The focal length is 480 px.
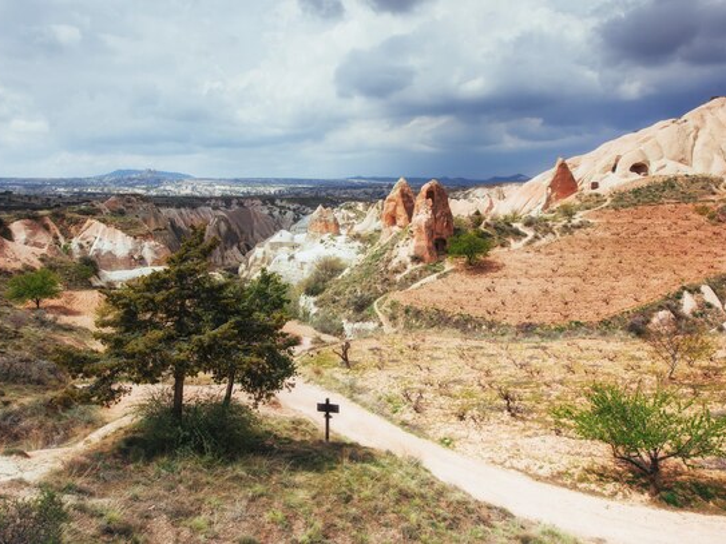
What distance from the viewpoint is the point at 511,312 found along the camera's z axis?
36.9 metres

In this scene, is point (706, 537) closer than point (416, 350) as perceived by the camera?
Yes

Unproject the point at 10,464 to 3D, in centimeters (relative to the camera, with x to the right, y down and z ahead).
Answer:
(-796, 434, 1082)

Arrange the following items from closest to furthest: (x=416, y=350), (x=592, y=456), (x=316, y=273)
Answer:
(x=592, y=456)
(x=416, y=350)
(x=316, y=273)

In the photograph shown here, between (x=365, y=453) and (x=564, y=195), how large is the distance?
5560 centimetres

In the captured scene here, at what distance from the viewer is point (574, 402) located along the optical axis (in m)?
19.9

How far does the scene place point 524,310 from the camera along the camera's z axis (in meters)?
36.7

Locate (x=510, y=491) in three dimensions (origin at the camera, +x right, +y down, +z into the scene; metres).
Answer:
(4.34, 6.47, 14.31)

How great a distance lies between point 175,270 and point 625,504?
45.9ft

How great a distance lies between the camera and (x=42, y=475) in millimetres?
10377

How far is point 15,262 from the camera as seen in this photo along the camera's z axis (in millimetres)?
50705

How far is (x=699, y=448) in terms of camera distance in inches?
545

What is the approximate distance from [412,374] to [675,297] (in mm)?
22291

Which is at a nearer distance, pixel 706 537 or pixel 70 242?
pixel 706 537

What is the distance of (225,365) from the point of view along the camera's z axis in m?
12.5

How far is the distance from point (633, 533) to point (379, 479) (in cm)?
643

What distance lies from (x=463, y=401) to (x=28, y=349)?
853 inches

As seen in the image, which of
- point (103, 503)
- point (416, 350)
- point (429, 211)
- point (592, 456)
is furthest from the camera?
point (429, 211)

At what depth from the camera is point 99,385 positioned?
12022 millimetres

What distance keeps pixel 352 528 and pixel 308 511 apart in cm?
106

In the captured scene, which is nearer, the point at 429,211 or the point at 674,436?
the point at 674,436

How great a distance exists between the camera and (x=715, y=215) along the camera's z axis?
45703mm

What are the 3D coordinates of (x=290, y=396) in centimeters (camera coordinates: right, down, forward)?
(-353, 607, 2356)
